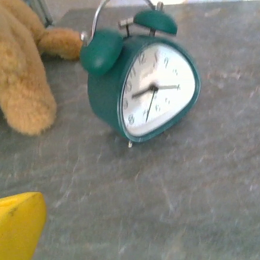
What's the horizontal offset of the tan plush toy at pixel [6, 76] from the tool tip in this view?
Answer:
left: 123 mm
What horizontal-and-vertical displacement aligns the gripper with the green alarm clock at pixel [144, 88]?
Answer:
left: 9 mm, up: 12 mm
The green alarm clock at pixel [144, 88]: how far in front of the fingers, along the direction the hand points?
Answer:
107 mm
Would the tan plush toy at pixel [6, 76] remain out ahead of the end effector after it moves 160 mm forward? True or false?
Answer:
false
